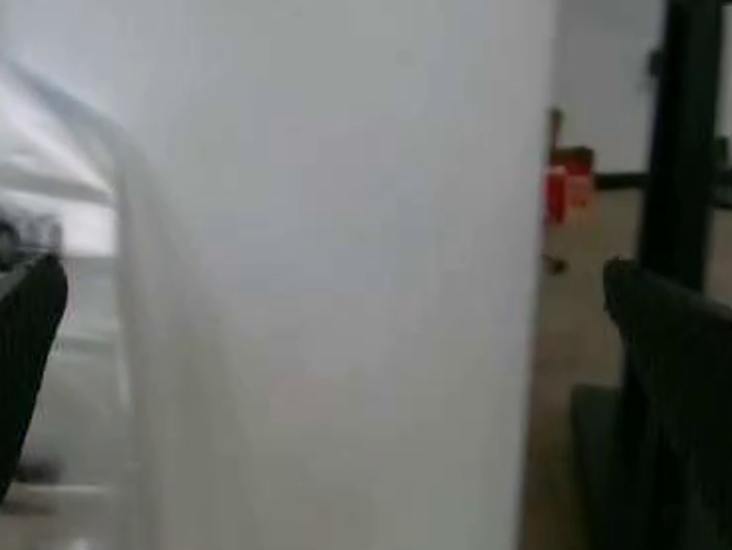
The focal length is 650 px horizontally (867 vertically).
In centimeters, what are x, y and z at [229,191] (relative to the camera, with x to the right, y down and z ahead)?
(-11.2, -5.0, 51.5)

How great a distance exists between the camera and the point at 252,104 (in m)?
0.505

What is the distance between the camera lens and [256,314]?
21.30 inches

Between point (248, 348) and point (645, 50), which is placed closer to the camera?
point (248, 348)

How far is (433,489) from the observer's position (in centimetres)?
61.0

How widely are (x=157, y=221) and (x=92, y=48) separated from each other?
0.113 m

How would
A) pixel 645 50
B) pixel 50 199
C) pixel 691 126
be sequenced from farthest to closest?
pixel 645 50 > pixel 691 126 > pixel 50 199

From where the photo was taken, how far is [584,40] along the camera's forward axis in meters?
2.784

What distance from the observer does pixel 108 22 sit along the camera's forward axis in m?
0.468

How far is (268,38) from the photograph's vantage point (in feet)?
1.631

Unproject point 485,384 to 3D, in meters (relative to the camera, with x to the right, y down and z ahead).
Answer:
(0.102, 0.073, 0.598)

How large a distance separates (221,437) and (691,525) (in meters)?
0.677

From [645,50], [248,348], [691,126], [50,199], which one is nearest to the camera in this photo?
[50,199]

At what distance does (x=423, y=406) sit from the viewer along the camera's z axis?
59.0cm

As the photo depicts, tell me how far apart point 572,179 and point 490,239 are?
7.545ft

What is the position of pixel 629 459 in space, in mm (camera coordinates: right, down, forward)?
(387, 207, 1036)

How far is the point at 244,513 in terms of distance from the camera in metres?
0.577

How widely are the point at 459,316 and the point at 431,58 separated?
0.167 meters

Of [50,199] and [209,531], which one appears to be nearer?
[50,199]

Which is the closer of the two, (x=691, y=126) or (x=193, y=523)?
(x=193, y=523)

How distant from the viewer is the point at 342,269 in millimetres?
549

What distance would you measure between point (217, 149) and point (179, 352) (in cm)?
13.4

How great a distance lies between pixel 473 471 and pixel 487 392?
0.059 meters
